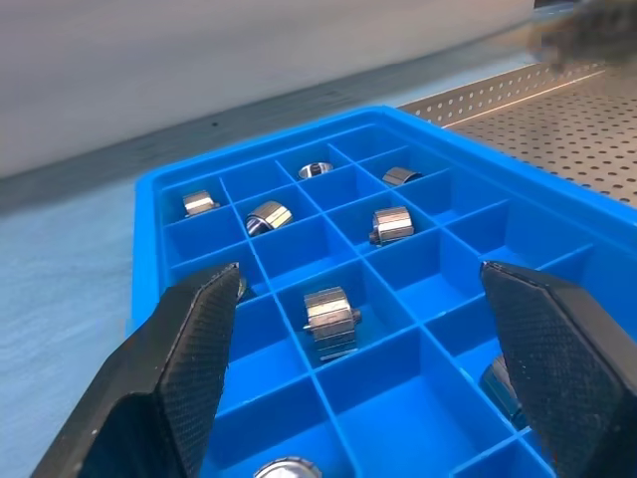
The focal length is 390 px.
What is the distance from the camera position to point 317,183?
0.315 metres

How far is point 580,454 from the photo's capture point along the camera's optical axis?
66mm

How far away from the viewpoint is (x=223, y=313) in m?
0.089

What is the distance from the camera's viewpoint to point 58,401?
226 millimetres

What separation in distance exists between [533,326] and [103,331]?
0.275 meters

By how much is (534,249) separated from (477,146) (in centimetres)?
8.5

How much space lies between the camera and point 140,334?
0.070m

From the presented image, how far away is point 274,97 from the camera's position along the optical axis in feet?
2.181

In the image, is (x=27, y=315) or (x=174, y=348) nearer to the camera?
(x=174, y=348)

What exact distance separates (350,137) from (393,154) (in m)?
0.051

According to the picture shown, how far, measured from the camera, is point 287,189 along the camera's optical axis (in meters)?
0.305

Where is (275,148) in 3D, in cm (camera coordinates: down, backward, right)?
(-7.9, -34.4, -3.6)

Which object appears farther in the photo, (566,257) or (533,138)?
(533,138)

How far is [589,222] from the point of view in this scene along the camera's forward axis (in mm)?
202

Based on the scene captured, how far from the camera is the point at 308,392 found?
169 mm

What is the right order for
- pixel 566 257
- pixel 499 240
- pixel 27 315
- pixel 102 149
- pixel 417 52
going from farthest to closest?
pixel 417 52, pixel 102 149, pixel 27 315, pixel 499 240, pixel 566 257

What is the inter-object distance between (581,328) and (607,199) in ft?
0.571

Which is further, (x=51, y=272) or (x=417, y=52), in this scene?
(x=417, y=52)

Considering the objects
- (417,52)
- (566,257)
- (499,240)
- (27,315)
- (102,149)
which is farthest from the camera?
(417,52)

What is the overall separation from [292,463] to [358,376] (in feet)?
0.154

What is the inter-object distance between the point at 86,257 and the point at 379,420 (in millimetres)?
308

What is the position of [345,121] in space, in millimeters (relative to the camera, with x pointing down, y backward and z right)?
(-107, -358, 27)

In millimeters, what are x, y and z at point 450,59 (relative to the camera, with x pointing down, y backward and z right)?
(-324, -698, 241)
